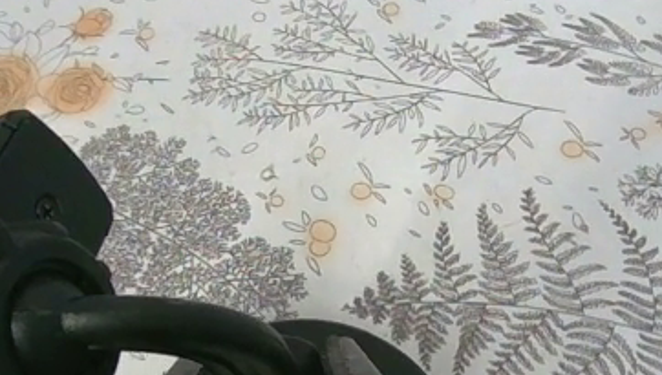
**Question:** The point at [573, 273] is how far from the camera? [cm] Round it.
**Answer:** That's 31cm.

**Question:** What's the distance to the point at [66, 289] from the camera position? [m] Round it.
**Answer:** Somewhere near 0.10m.

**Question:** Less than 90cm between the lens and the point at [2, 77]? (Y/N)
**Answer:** Y

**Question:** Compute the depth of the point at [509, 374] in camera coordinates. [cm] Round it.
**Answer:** Roughly 29cm from the viewpoint.

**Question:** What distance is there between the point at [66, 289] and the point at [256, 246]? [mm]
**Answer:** 228mm

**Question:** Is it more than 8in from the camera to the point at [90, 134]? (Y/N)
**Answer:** Y

